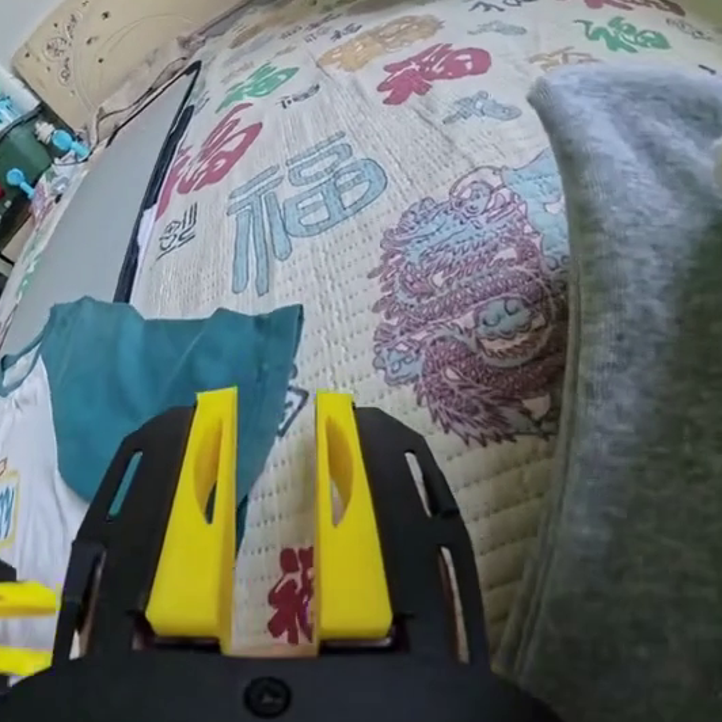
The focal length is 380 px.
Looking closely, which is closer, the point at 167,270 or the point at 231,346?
the point at 231,346

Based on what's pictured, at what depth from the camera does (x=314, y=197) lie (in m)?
0.370

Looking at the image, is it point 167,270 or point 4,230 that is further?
point 4,230

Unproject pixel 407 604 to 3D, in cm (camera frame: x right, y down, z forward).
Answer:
(1.0, 4.3, 6.1)

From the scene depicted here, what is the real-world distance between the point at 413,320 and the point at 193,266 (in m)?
0.273

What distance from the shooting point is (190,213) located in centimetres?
46.8

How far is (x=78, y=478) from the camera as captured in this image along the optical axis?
28.2 cm

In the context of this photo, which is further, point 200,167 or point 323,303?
point 200,167

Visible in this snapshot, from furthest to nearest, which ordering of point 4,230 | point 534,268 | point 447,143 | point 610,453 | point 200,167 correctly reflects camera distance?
point 4,230 > point 200,167 > point 447,143 > point 534,268 > point 610,453

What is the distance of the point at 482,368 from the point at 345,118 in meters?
0.379

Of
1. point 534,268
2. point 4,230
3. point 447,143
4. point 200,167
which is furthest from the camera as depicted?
point 4,230

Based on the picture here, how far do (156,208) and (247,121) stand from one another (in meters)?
0.212

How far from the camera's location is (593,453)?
11.7cm

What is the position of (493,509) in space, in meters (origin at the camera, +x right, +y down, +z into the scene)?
(0.069, 0.071, 0.181)

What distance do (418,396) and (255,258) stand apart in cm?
22.0

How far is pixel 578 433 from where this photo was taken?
0.124 m

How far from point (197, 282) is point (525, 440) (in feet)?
1.112

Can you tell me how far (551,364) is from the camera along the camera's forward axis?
0.207 m

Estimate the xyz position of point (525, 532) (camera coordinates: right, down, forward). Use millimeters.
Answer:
(84, 79, 170)

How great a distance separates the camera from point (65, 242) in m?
0.726

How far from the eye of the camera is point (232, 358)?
11.32 inches

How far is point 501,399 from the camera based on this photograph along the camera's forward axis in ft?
0.683

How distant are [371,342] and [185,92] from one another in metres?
1.165
